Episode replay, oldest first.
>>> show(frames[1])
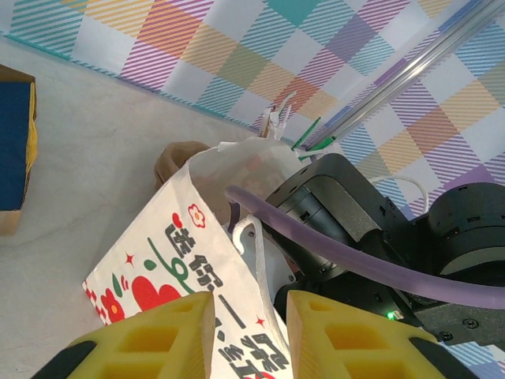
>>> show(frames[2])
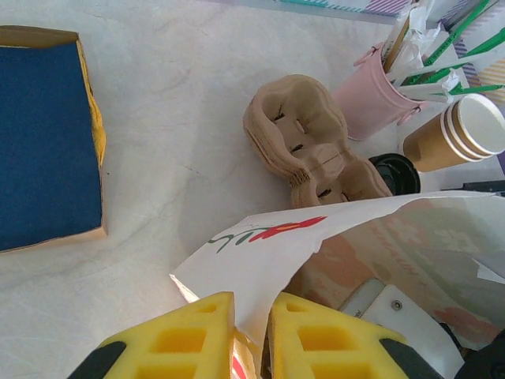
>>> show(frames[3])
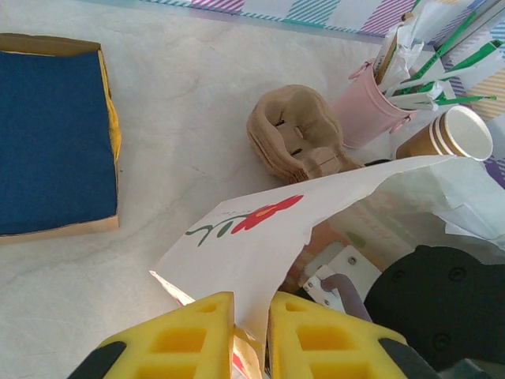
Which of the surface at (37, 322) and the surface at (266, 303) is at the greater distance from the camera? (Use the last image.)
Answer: The surface at (37, 322).
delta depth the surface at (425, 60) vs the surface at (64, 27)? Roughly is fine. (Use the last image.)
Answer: 278 mm.
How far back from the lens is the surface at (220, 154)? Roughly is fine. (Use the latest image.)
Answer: 421 mm.
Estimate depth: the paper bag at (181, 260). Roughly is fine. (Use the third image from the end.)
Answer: 232 mm.
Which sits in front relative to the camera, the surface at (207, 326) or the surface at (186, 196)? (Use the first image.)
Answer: The surface at (207, 326).
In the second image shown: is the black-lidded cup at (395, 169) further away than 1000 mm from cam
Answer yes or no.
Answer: No.
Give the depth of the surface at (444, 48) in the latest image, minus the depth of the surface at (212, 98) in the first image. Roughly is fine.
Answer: -309 mm.
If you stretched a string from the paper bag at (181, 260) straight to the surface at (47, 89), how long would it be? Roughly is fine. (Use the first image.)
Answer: 418 mm.
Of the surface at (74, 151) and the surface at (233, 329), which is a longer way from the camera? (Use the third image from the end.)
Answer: The surface at (74, 151).
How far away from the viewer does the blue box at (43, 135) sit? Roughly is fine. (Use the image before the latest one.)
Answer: 294 mm.
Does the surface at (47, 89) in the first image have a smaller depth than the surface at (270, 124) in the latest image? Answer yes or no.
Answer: No.
